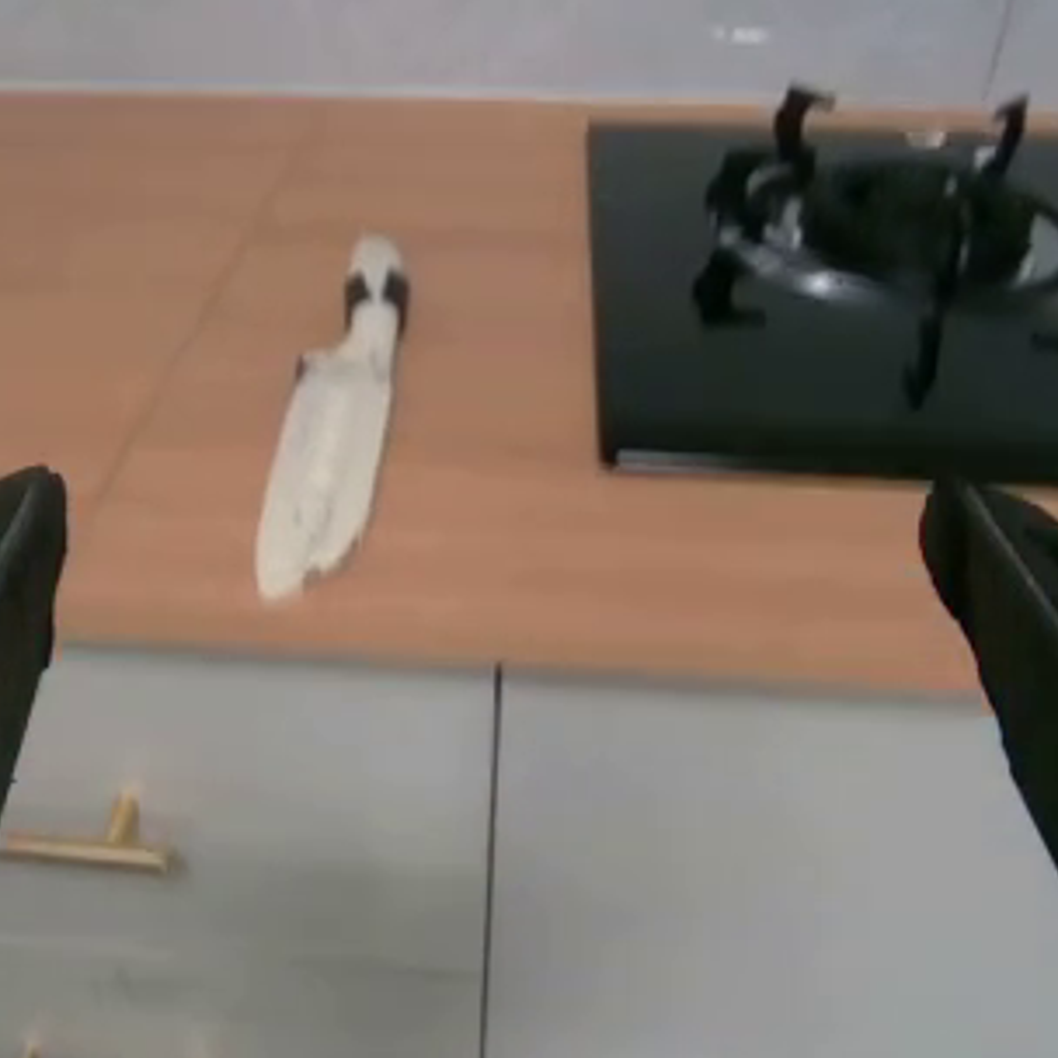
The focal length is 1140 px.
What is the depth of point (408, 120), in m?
0.737
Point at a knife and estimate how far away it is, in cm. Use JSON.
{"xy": [332, 436], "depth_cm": 44.0}
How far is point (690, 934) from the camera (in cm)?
53.8
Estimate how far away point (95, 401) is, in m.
0.494
